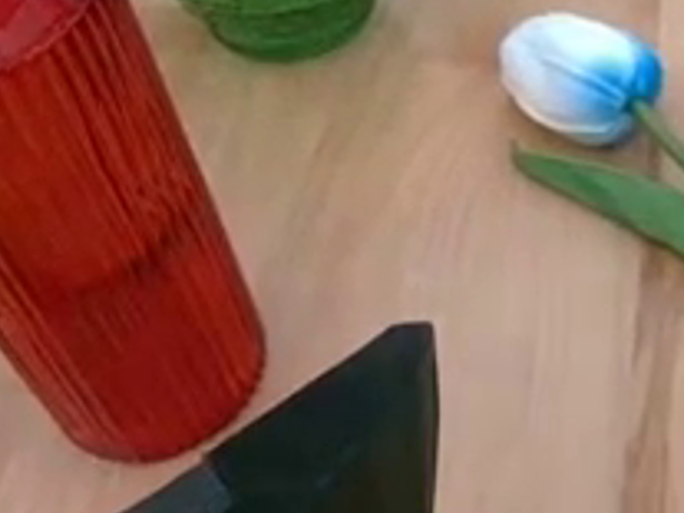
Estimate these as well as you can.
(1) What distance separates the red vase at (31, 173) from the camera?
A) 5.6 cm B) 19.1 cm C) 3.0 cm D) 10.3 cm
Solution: B) 19.1 cm
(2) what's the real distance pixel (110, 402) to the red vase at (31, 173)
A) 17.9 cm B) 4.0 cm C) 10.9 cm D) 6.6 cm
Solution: D) 6.6 cm
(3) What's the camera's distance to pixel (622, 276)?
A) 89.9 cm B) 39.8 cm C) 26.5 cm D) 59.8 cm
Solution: C) 26.5 cm
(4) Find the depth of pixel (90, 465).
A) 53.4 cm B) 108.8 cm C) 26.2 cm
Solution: C) 26.2 cm
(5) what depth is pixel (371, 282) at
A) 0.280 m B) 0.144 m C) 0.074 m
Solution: A) 0.280 m
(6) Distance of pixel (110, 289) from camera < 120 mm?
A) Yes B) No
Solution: B) No
